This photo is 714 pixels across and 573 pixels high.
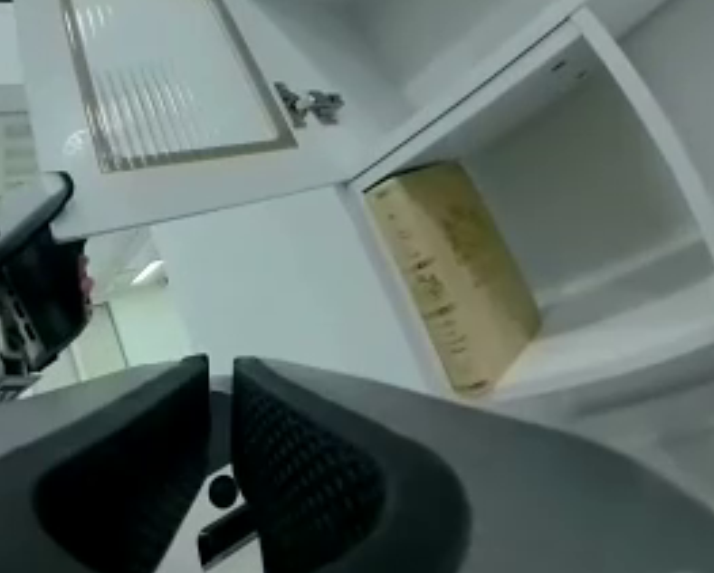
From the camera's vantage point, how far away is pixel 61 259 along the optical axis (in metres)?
0.26

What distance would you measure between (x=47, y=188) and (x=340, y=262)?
696 millimetres

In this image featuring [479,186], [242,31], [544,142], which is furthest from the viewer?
[479,186]

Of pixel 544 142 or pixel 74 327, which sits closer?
pixel 74 327

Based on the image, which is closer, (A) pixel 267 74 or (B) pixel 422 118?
(B) pixel 422 118

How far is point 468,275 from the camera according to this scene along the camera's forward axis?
1.486ft

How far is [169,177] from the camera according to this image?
313mm

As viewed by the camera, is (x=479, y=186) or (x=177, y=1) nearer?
(x=177, y=1)

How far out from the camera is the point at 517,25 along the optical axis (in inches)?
19.44

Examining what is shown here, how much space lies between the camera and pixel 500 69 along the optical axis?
0.32 meters

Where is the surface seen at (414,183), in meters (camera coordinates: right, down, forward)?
(0.063, -0.105, 0.437)

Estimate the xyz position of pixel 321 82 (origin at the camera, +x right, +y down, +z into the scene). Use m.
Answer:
(-0.035, -0.261, 0.494)

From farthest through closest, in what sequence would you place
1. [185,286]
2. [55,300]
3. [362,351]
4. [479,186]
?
[185,286] → [362,351] → [479,186] → [55,300]

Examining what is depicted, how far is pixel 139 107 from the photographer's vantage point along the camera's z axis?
1.006 ft

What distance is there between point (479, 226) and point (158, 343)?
590.7 centimetres

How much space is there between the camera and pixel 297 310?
1026mm

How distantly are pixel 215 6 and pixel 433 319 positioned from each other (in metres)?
0.45

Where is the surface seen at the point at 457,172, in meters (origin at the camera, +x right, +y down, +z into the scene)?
(0.127, -0.133, 0.507)

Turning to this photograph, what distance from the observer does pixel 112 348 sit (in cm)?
501.6

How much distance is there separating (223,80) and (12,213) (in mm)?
271

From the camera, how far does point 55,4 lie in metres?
0.26

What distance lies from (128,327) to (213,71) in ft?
18.97

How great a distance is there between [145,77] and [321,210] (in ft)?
1.87
